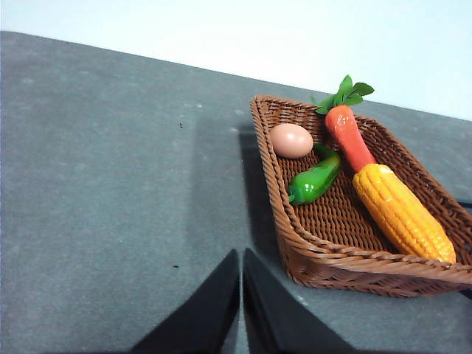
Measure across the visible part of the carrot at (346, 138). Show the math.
True size ~ 3.0 cm
Edges: (338, 143), (360, 132)
Size in the image = sqrt((360 - 338)**2 + (143 - 132)**2) = 25 px
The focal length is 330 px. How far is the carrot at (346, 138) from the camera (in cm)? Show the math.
Distance from the camera = focal length * true size / size in the image = 330 * 3.0 / 25 = 39.6 cm
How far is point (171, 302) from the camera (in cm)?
23.8
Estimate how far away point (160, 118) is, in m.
0.465
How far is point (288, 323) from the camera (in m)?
0.075
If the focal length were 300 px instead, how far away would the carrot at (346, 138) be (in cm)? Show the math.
Distance from the camera = focal length * true size / size in the image = 300 * 3.0 / 25 = 36.0 cm
